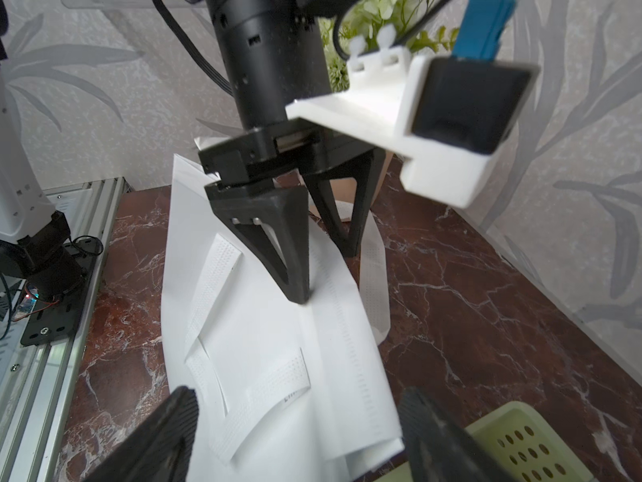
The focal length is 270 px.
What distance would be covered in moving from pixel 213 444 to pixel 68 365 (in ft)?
0.985

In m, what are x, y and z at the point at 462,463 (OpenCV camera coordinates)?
(0.032, 0.047, 0.064)

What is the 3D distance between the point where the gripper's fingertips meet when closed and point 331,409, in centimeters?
5.5

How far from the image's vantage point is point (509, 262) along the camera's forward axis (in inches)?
20.39

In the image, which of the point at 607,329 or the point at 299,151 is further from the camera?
the point at 607,329

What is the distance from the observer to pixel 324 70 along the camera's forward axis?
0.489ft

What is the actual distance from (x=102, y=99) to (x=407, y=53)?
69.3 cm

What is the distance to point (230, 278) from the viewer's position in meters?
0.218

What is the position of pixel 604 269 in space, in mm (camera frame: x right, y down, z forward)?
(408, 38, 429)

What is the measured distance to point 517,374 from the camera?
1.256 feet

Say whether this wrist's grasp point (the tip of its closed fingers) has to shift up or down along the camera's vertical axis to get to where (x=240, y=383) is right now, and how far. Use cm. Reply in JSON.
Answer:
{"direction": "down", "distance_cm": 5.1}

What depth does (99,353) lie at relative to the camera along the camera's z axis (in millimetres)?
360

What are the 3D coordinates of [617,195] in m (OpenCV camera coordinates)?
(0.397, -0.057, 0.401)

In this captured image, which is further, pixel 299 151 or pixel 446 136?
pixel 299 151

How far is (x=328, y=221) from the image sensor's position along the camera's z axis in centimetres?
21.9

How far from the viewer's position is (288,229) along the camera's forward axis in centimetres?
13.6

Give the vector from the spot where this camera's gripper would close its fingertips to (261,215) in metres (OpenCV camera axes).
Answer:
(-0.023, -0.064, 0.043)

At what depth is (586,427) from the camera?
13.64 inches

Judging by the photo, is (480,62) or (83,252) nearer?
(480,62)

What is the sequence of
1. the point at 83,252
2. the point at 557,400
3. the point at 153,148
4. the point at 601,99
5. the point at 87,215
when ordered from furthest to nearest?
1. the point at 153,148
2. the point at 87,215
3. the point at 83,252
4. the point at 601,99
5. the point at 557,400

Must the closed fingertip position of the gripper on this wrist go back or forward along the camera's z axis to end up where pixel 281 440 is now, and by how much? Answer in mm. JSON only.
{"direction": "forward", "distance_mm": 63}

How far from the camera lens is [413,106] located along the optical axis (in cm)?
10.1

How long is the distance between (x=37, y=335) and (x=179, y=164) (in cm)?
38.0

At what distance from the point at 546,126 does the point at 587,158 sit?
0.242 ft

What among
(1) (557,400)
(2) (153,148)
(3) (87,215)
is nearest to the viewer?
(1) (557,400)

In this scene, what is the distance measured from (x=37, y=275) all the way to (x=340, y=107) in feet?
1.656

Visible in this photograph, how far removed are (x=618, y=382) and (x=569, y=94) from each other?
1.217 ft
